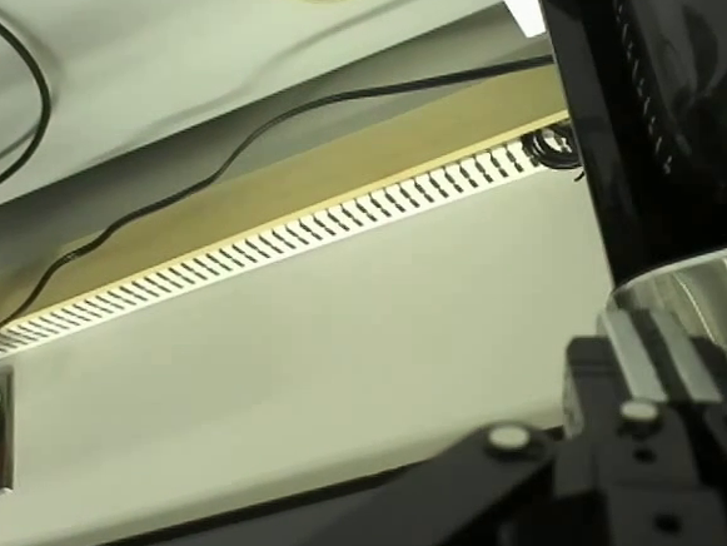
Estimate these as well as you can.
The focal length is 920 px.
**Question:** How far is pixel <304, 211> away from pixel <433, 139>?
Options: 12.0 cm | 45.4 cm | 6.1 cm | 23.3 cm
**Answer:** 12.0 cm

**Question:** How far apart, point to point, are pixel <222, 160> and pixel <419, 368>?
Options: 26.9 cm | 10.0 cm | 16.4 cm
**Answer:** 26.9 cm

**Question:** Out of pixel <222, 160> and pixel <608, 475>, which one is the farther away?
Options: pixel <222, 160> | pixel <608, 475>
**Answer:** pixel <222, 160>

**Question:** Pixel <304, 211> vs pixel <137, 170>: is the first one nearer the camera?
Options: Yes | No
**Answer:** Yes

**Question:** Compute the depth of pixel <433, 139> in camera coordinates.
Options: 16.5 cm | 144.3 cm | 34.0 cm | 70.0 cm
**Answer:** 70.0 cm

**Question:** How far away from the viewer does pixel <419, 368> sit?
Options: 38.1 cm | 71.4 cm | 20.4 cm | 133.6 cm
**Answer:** 71.4 cm

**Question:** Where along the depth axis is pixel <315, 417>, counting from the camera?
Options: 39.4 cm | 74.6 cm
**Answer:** 74.6 cm

